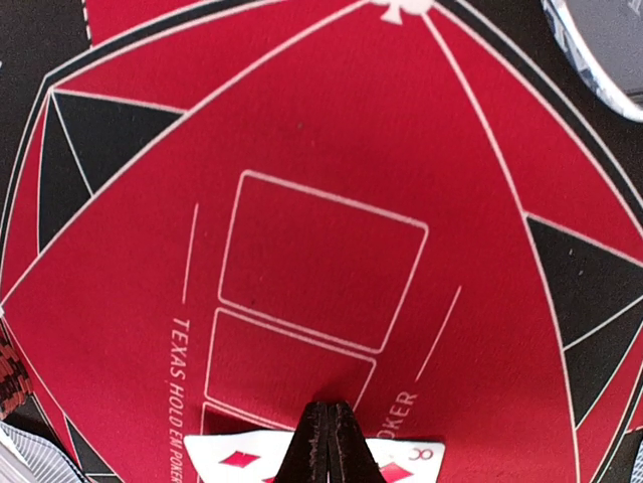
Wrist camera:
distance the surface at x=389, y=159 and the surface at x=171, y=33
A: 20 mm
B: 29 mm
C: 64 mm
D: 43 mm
C: 64 mm
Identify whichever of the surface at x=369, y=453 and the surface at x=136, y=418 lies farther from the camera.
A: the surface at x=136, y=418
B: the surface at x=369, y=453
A: the surface at x=136, y=418
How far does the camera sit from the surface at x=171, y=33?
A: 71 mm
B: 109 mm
A: 71 mm
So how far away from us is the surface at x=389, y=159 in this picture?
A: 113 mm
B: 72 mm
B: 72 mm
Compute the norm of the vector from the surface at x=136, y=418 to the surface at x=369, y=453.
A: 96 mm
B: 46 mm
A: 96 mm
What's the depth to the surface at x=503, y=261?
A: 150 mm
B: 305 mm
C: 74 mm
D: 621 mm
C: 74 mm
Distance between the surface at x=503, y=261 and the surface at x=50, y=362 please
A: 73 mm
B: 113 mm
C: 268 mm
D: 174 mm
D: 174 mm
